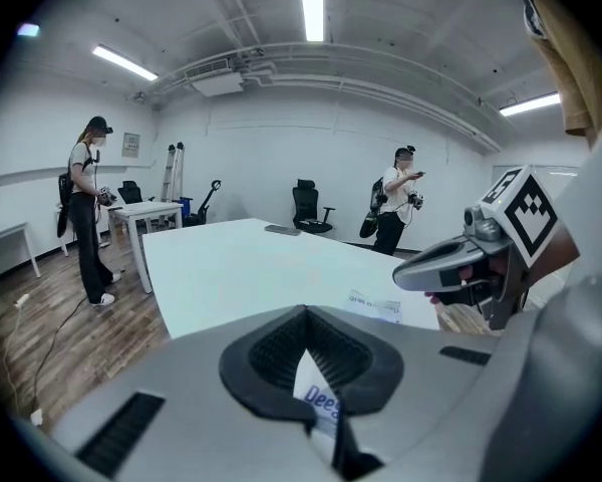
farther one between pixel (191,293) and pixel (432,145) ... Pixel (432,145).
deeper object, pixel (181,122) vs pixel (371,301) ... Pixel (181,122).
depth at pixel (167,260) ... 31.3 cm.
pixel (166,244) depth (from camera) ... 39.9 cm.
pixel (255,216) depth ... 298.7 cm.
pixel (371,301) ↔ pixel (181,122) distance ... 465.9 cm.
direct distance pixel (166,244)–pixel (255,216) ... 268.4 cm.
